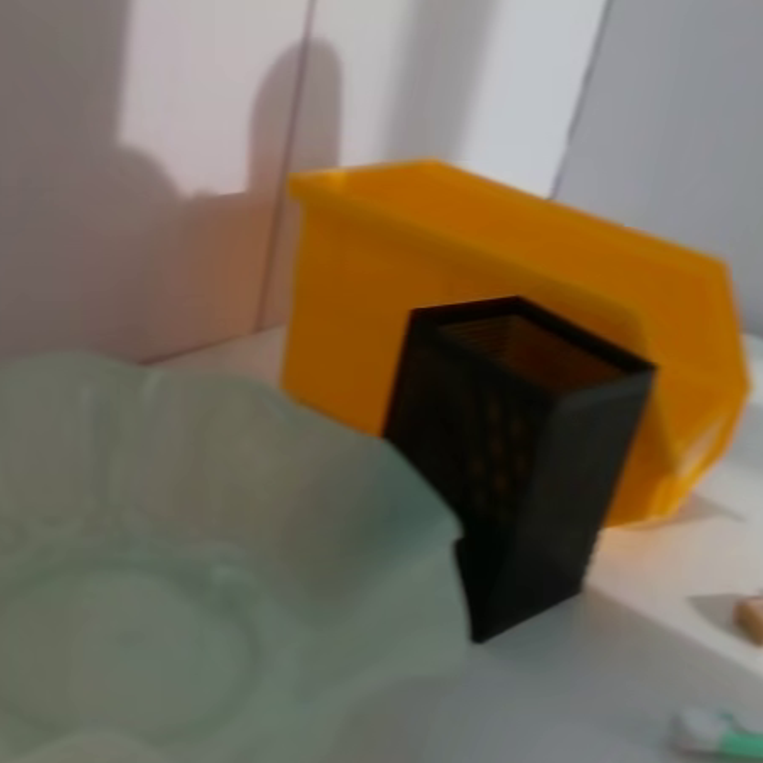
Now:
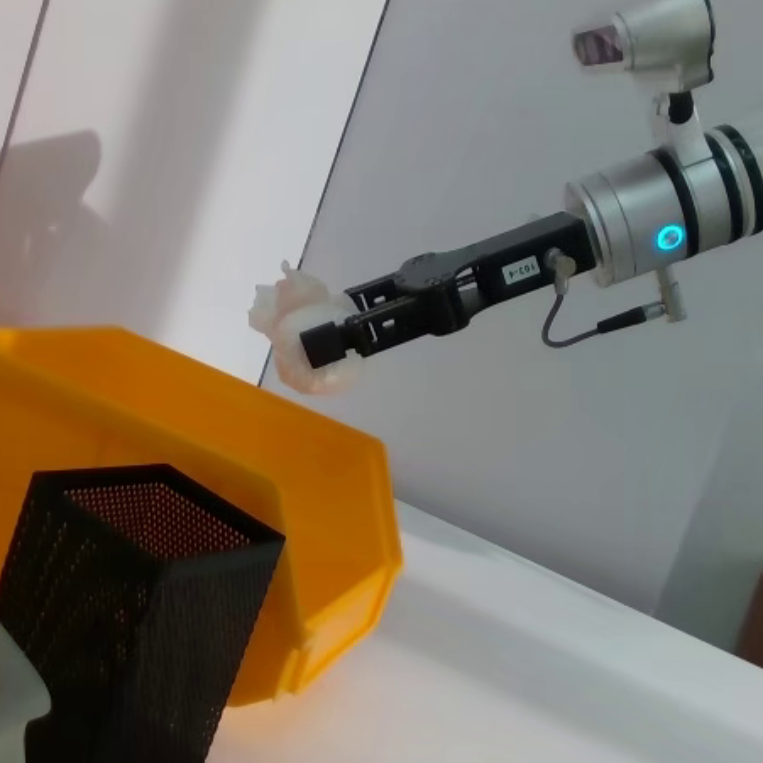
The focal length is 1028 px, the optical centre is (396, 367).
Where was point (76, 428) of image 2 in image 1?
[426, 265]
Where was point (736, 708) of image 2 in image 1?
out of view
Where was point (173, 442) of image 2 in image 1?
[526, 273]
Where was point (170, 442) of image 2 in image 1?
[523, 273]
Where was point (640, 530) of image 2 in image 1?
out of view
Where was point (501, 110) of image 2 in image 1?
out of view
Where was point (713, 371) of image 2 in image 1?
out of view
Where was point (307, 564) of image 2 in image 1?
hidden
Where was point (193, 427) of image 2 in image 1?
[519, 256]
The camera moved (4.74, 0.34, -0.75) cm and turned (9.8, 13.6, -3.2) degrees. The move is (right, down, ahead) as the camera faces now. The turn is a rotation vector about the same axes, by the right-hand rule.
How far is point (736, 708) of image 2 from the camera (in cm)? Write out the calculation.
Same point in image 1: out of view, so can't triangulate
Depth ≈ 71.1 cm
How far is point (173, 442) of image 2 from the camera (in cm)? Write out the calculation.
Same point in image 1: (526, 273)
Lens distortion: small
Without the rotation = (526, 273) rotated by (-9.8, -13.6, 3.2) degrees = (280, 451)
Disparity in x = 280 - 173 = 107 px
Pixels from centre = 280 - 396 = -116 px
Depth = (focal length × move right - pixels from centre × move ahead) / disparity = (1028 × 4.74 - (-116) × (-0.75)) / 107 = (4872.72 - 87) / 107 = 4785.72 / 107 = 44.7 cm
